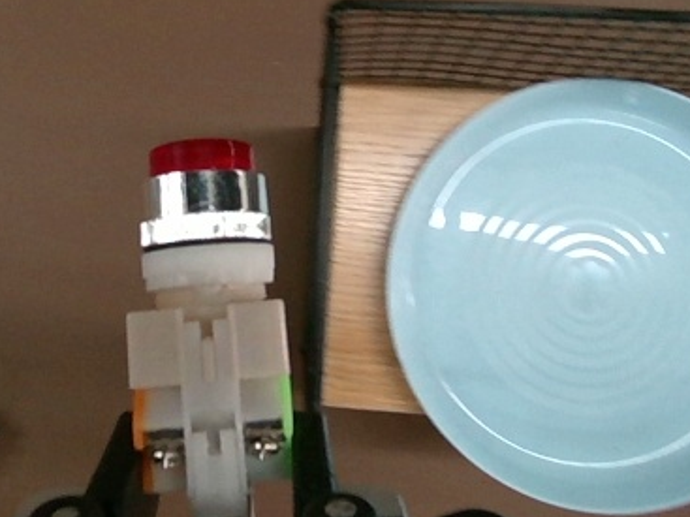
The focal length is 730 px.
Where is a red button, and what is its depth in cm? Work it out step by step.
Pixel: (185, 153)
Endpoints: (150, 159), (253, 153)
Span in pixels = √((253 − 150)² + (159 − 153)²) = 103 px
Actual span ≈ 2.2 cm
Depth = focal length × actual span / span in pixels = 730 × 2.2 / 103 = 15.6 cm
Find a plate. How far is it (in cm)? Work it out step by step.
Pixel: (608, 284)
Endpoints: (607, 81), (607, 512)
Span in pixels = 512 − 81 = 431 px
Actual span ≈ 18.1 cm
Depth = focal length × actual span / span in pixels = 730 × 18.1 / 431 = 30.7 cm
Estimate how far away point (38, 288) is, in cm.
50.2
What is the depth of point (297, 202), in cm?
50.0
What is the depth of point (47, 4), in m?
0.523
